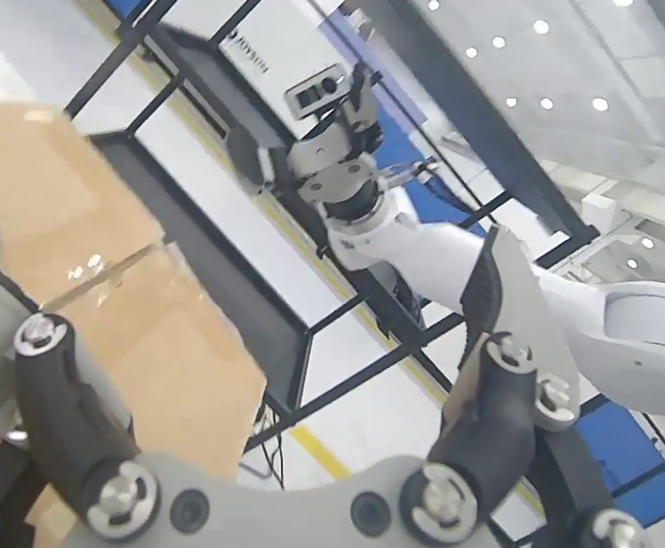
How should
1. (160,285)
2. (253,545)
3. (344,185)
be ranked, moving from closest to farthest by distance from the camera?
1. (253,545)
2. (160,285)
3. (344,185)

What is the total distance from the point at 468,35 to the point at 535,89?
1.06 meters

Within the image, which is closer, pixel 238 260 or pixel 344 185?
pixel 344 185

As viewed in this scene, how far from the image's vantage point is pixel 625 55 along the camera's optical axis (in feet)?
14.77

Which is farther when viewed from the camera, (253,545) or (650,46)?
(650,46)

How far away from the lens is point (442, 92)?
836 millimetres

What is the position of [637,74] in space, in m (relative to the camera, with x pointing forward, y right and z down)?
(4.567, 3.331, -2.140)

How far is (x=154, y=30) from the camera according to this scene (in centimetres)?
64.7

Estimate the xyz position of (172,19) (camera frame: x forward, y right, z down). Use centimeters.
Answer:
(258.2, -108.5, -173.0)

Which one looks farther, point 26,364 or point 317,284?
point 317,284

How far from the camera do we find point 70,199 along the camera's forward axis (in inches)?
8.60

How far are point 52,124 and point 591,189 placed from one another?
6340 mm

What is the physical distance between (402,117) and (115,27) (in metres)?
2.14

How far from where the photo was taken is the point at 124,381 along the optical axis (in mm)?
187

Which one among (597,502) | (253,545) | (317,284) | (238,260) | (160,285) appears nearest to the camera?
(253,545)

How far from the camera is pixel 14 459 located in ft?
0.26

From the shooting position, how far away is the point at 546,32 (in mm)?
4718

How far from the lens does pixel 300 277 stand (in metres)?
2.74

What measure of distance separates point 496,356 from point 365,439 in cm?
216.1

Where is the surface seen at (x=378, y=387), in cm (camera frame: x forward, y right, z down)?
(260.6, 25.8, 64.6)

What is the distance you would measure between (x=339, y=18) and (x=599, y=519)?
322.5cm

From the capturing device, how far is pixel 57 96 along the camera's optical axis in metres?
1.65

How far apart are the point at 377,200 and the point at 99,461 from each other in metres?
0.39
